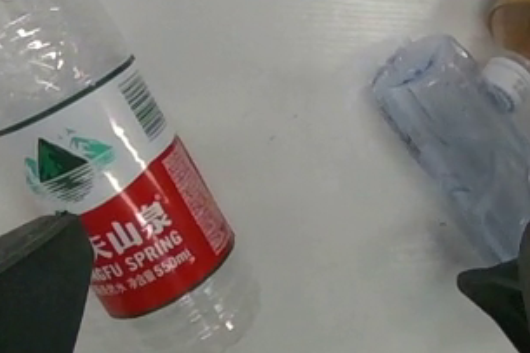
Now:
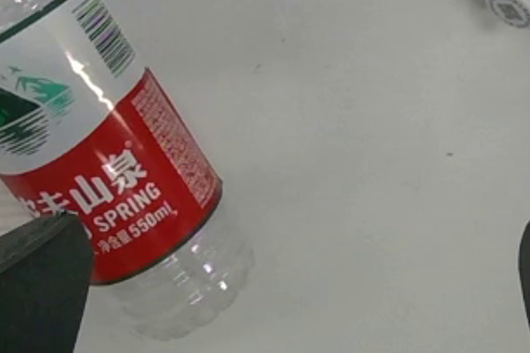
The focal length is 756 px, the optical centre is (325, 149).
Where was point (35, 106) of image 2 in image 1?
[84, 162]
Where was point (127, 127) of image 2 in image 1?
[157, 183]
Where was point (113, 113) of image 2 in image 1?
[146, 171]
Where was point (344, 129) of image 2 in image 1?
[347, 196]
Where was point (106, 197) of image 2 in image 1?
[137, 241]
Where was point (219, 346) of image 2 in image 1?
out of view
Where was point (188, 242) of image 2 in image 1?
[202, 284]
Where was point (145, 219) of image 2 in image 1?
[167, 262]
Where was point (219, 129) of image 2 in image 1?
[235, 191]
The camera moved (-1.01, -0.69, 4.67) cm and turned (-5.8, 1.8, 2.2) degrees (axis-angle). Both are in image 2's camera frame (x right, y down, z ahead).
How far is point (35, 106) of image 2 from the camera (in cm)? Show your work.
Match in image 1: (84, 162)
Lens distortion: small
Without the rotation = (84, 162) rotated by (5.8, -1.8, -2.2) degrees = (56, 95)
Disparity in x = 56 - 35 = 21 px
Pixels from centre = 56 - 325 = -269 px
Depth = (focal length * move right - pixels from centre * move ahead) / disparity = (756 * (-1.01) - (-269) * 4.67) / 21 = (-763.56 - (-1256.23)) / 21 = 492.67 / 21 = 23.5 cm
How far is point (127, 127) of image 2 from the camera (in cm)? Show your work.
Match in image 1: (157, 183)
Lens distortion: small
Without the rotation = (157, 183) rotated by (5.8, -1.8, -2.2) degrees = (132, 113)
Disparity in y = 113 - 127 = -14 px
Pixels from centre = 113 - 149 = -36 px
Depth = (focal length * move down - pixels from centre * move ahead) / disparity = (756 * (-0.69) - (-36) * 4.67) / (-14) = (-521.64 - (-168.12)) / (-14) = -353.52 / (-14) = 25.3 cm
